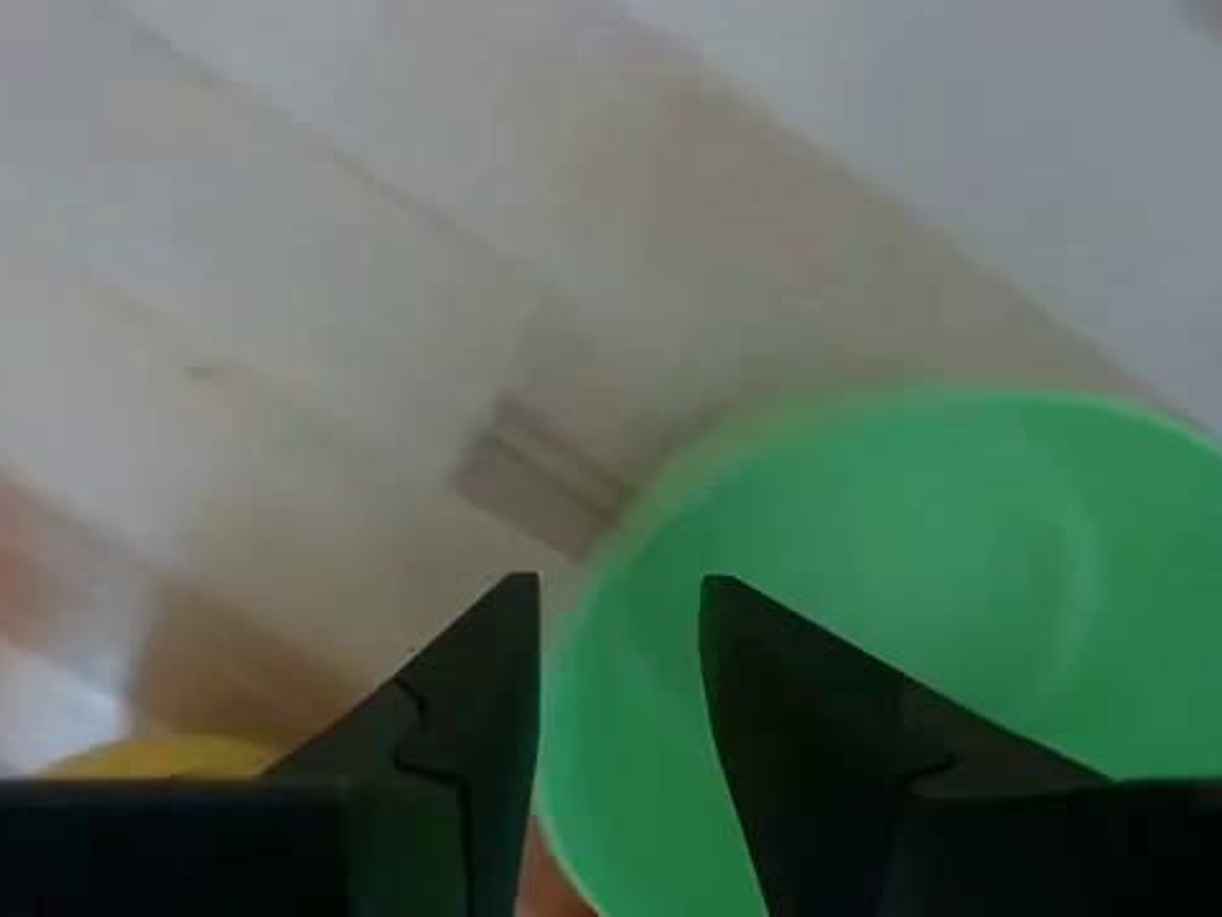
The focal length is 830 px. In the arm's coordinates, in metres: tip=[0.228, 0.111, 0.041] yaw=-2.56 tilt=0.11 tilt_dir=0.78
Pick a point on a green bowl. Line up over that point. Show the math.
Green bowl: pixel (1042, 548)
Going straight down, the gripper lands at: (621, 464)
Error right in the image ≈ 0.077 m
Error up in the image ≈ -0.012 m
Image right, in the arm's axes = (cos(yaw), sin(yaw)) = (cos(-2.56), sin(-2.56)) = (-0.836, -0.549)
Image up, in the arm's axes = (-sin(yaw), cos(yaw)) = (0.549, -0.836)
Move = error right × image right + error up × image up = 0.077 × (-0.836, -0.549) + (-0.012) × (0.549, -0.836) = (-0.071, -0.032) m
Goal = tip + move = (0.228, 0.111) + (-0.071, -0.032) = (0.157, 0.079) m
Length of the move = √((-0.071)² + (-0.032)²) = 0.078 m
Already lined up (within 0.02 m)? 0.078 ≥ 0.02, so no
